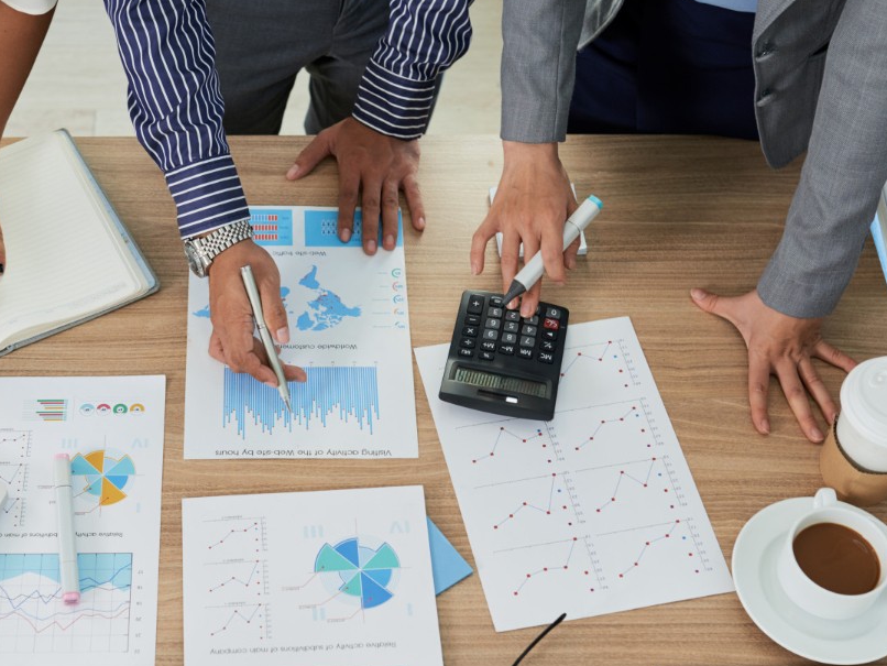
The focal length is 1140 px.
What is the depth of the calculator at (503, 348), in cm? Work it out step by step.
Edges: (500, 295), (480, 411)
Actual span across the view ≈ 11.9 cm
Span in pixels = √((500 - 480)² + (411 - 295)²) = 118 px
Depth = focal length × actual span / span in pixels = 1140 × 11.9 / 118 = 115.0 cm
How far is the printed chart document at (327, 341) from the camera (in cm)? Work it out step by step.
Edges: (300, 206), (300, 458)
Actual span across the view ≈ 26.1 cm
Span in pixels = 458 - 206 = 252 px
Depth = focal length × actual span / span in pixels = 1140 × 26.1 / 252 = 118.1 cm
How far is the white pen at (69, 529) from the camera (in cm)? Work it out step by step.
Edges: (61, 454), (71, 606)
Actual span across the view ≈ 14.1 cm
Span in pixels = √((71 - 61)² + (606 - 454)²) = 152 px
Depth = focal length × actual span / span in pixels = 1140 × 14.1 / 152 = 105.8 cm
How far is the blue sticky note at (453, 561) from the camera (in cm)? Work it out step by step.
Edges: (426, 518), (466, 578)
Actual span across the view ≈ 6.6 cm
Span in pixels = √((466 - 426)² + (578 - 518)²) = 72 px
Depth = focal length × actual span / span in pixels = 1140 × 6.6 / 72 = 104.5 cm
